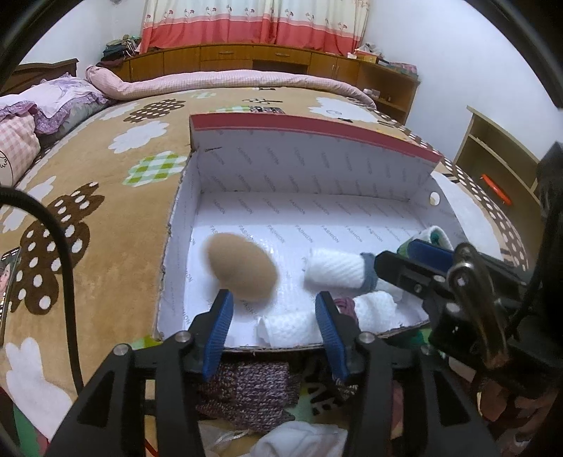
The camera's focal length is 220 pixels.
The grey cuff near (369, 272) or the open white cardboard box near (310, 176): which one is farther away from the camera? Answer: the open white cardboard box
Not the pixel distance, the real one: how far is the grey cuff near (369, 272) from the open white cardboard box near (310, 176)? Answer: 11.9 centimeters
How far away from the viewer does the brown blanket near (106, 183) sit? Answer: 26.9 centimeters
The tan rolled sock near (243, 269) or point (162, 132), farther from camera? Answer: point (162, 132)
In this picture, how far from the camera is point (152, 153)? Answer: 33.5 centimeters
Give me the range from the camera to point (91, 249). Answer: 17.3 centimeters
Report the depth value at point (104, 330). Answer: 12.7 centimeters
